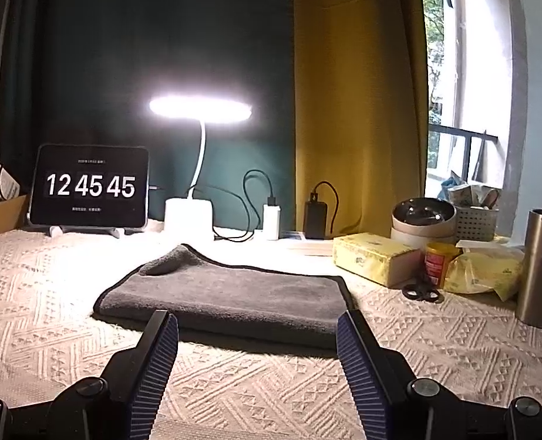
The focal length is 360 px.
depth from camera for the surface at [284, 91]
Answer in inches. Somewhere near 26.5 inches.
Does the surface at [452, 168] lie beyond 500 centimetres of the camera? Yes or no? No
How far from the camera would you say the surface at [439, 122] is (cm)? It's 236.9 centimetres away.
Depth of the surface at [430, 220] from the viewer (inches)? Depth: 24.4 inches.
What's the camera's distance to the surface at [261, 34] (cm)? 63.8 centimetres from the camera.
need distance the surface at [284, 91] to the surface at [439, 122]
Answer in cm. Estimated: 212.7 centimetres.
